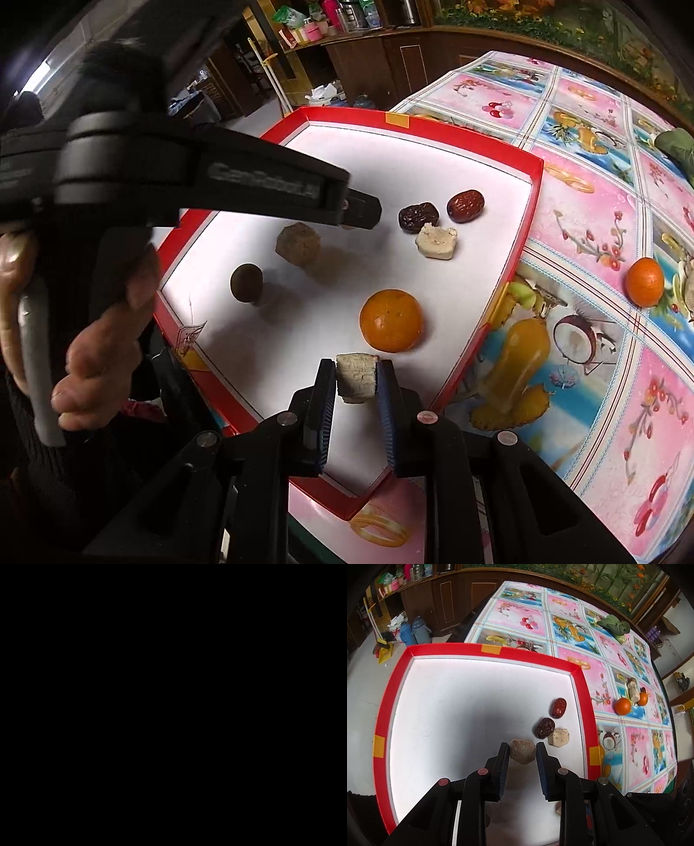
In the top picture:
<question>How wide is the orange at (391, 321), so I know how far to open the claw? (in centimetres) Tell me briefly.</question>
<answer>Around 3.3 cm, I'd say.</answer>
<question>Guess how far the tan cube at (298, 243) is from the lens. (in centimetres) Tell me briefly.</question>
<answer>Roughly 16.0 cm from the viewpoint.</answer>
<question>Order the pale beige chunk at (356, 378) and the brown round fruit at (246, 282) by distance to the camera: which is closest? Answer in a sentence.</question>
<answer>The pale beige chunk is closer to the camera.</answer>
